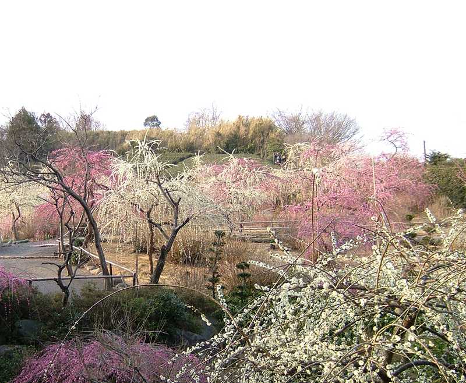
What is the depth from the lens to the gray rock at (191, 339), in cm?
550.4
